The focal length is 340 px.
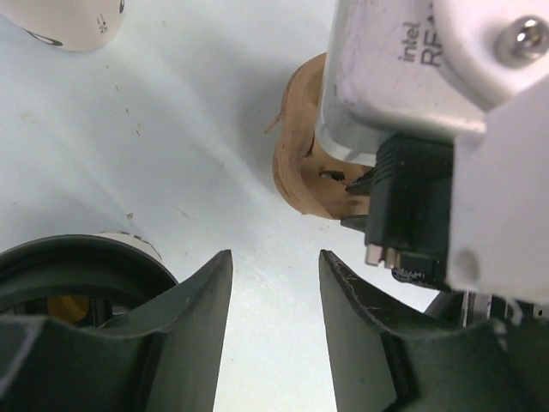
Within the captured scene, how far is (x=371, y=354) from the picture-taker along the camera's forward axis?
0.217 feet

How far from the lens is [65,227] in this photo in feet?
0.711

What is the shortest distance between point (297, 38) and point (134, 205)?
0.561 feet

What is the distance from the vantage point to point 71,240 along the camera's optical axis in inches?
4.70

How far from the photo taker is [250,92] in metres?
0.244

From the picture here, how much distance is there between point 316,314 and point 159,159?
0.568 ft

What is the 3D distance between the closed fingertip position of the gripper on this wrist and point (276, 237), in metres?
0.112

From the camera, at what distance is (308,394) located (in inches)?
11.10

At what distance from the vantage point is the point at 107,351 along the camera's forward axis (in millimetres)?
47

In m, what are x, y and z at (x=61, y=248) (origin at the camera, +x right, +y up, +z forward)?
(-0.077, -0.014, 0.118)

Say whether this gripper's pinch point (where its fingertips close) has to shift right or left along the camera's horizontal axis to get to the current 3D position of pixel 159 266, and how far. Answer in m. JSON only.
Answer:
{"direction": "left", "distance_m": 0.045}

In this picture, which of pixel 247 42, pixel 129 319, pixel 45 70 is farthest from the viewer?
pixel 247 42

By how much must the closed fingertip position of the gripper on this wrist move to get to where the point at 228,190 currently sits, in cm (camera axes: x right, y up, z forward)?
(-3.4, 3.1, 9.7)

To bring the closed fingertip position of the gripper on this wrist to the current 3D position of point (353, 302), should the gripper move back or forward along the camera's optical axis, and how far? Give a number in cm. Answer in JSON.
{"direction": "back", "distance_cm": 6.6}

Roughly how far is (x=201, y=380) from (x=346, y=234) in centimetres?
20.3

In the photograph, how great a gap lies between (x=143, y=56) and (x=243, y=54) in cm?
6.8

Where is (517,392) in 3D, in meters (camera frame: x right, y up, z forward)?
(0.023, -0.018, 0.032)

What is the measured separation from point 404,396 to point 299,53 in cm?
24.6

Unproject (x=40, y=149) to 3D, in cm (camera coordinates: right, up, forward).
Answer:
(-14.9, 3.7, 20.9)

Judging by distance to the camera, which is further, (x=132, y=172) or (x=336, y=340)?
(x=132, y=172)

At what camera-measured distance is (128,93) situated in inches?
8.68

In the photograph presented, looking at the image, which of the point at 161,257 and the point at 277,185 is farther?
the point at 161,257

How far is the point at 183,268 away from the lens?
9.50 inches

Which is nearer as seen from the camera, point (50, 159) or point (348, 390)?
point (348, 390)

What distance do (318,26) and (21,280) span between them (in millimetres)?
248

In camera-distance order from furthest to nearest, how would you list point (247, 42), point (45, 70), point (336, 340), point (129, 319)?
point (247, 42)
point (45, 70)
point (336, 340)
point (129, 319)

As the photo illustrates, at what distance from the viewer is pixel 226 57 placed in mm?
237
